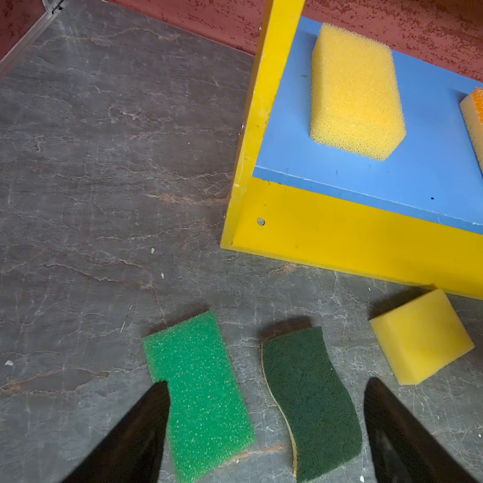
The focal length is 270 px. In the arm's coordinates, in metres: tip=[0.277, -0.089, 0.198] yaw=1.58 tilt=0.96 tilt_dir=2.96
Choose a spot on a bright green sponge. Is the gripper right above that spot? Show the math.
Bright green sponge: at (209, 421)
Where the gripper would land: (218, 389)
Error right in the image ≈ -0.006 m
Error up in the image ≈ -0.023 m
Image right, in the arm's axes = (cos(yaw), sin(yaw)) = (cos(1.58), sin(1.58)) = (-0.009, 1.000)
Image up, in the arm's axes = (-sin(yaw), cos(yaw)) = (-1.000, -0.009)
Move = error right × image right + error up × image up = -0.006 × (-0.009, 1.000) + (-0.023) × (-1.000, -0.009) = (0.023, -0.006) m
New position = tip + move = (0.277, -0.089) + (0.023, -0.006) = (0.300, -0.095) m
Distance to move = √(0.023² + (-0.006)²) = 0.024 m
Lined up (within 0.02 m)? 0.024 ≥ 0.02, so no
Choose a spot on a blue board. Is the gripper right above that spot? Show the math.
Blue board: at (426, 183)
Where the gripper would land: (218, 389)
Error right in the image ≈ 0.153 m
Error up in the image ≈ 0.146 m
Image right, in the arm's axes = (cos(yaw), sin(yaw)) = (cos(1.58), sin(1.58)) = (-0.009, 1.000)
Image up, in the arm's axes = (-sin(yaw), cos(yaw)) = (-1.000, -0.009)
Move = error right × image right + error up × image up = 0.153 × (-0.009, 1.000) + 0.146 × (-1.000, -0.009) = (-0.147, 0.152) m
New position = tip + move = (0.277, -0.089) + (-0.147, 0.152) = (0.130, 0.063) m
Distance to move = √((-0.147)² + 0.152²) = 0.211 m
Lined up (within 0.02 m)? 0.211 ≥ 0.02, so no
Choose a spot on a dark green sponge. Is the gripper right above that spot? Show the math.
Dark green sponge: at (308, 391)
Where the gripper would land: (218, 389)
Error right in the image ≈ 0.083 m
Error up in the image ≈ -0.003 m
Image right, in the arm's axes = (cos(yaw), sin(yaw)) = (cos(1.58), sin(1.58)) = (-0.009, 1.000)
Image up, in the arm's axes = (-sin(yaw), cos(yaw)) = (-1.000, -0.009)
Move = error right × image right + error up × image up = 0.083 × (-0.009, 1.000) + (-0.003) × (-1.000, -0.009) = (0.002, 0.083) m
New position = tip + move = (0.277, -0.089) + (0.002, 0.083) = (0.279, -0.006) m
Distance to move = √(0.002² + 0.083²) = 0.083 m
Lined up (within 0.02 m)? 0.083 ≥ 0.02, so no
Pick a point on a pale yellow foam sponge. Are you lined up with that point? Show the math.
Pale yellow foam sponge: at (356, 116)
Where the gripper would land: (218, 389)
Error right in the image ≈ 0.076 m
Error up in the image ≈ 0.170 m
Image right, in the arm's axes = (cos(yaw), sin(yaw)) = (cos(1.58), sin(1.58)) = (-0.009, 1.000)
Image up, in the arm's axes = (-sin(yaw), cos(yaw)) = (-1.000, -0.009)
Move = error right × image right + error up × image up = 0.076 × (-0.009, 1.000) + 0.170 × (-1.000, -0.009) = (-0.171, 0.074) m
New position = tip + move = (0.277, -0.089) + (-0.171, 0.074) = (0.106, -0.015) m
Distance to move = √((-0.171)² + 0.074²) = 0.186 m
Lined up (within 0.02 m)? 0.186 ≥ 0.02, so no
